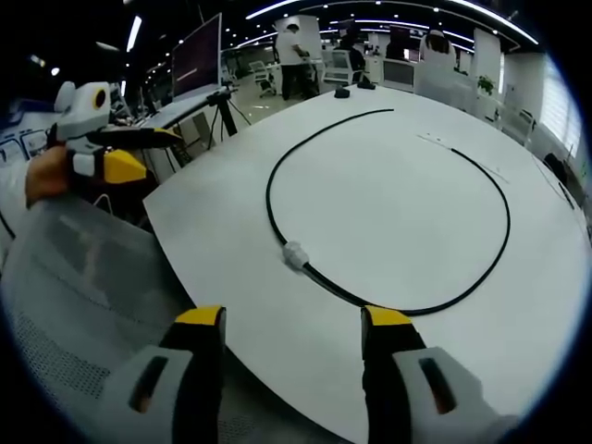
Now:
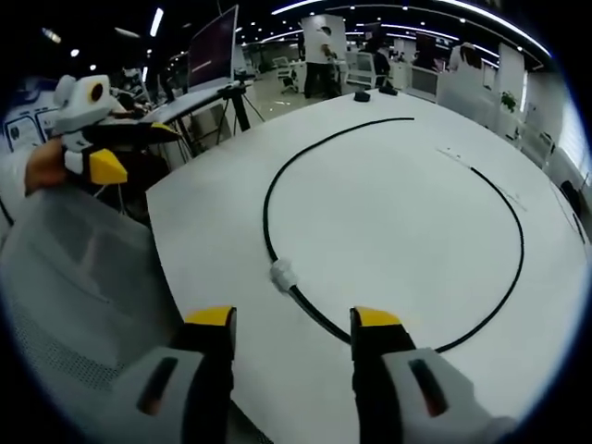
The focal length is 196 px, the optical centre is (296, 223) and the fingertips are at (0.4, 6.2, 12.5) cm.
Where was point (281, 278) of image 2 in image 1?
[294, 258]
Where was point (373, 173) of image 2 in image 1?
[361, 161]
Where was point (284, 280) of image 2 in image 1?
[297, 259]
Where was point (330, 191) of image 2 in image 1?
[325, 179]
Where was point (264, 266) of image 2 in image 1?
[274, 250]
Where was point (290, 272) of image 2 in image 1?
[302, 251]
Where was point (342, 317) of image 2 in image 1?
[354, 286]
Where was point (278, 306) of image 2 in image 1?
[292, 283]
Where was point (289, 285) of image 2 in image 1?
[302, 263]
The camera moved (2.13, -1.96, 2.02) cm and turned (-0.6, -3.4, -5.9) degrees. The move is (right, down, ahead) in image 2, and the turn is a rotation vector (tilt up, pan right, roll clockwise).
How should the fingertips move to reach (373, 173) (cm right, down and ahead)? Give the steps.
In image 1: (361, 161)
Lens distortion: small
With the camera's turn undone = (361, 161) rotated by (0.6, 3.4, 5.9) degrees = (381, 165)
Shift in x = 381 - 373 = 8 px, too small to triangulate
Estimated depth ≈ 30.9 cm
Right of the camera ≈ 13.2 cm
Down from the camera ≈ -8.6 cm
Offset = (right, down, depth) - fingertips = (13.2, -8.6, 30.9) - (0.4, 6.2, 12.5) = (12.8, -14.8, 18.4) cm
Between the fingers? no
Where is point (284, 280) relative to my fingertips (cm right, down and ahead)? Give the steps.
In image 1: (297, 259)
Lens distortion: small
With the camera's turn undone = (297, 259) rotated by (0.6, 3.4, 5.9) degrees = (305, 257)
Shift in y = 257 - 280 = -23 px
Pixels from centre = 257 - 223 = 34 px
Depth = (focal length × move down - pixels from centre × move ahead) / shift = (196 × (-1.96) - 34 × 2.02) / (-23) = (-384.16 - 68.68) / (-23) = -452.84 / (-23) = 19.7 cm
Right of the camera ≈ -1.2 cm
Down from the camera ≈ 6.0 cm
Offset = (right, down, depth) - fingertips = (-1.2, 6.0, 19.7) - (0.4, 6.2, 12.5) = (-1.6, -0.2, 7.2) cm
Between the fingers? no
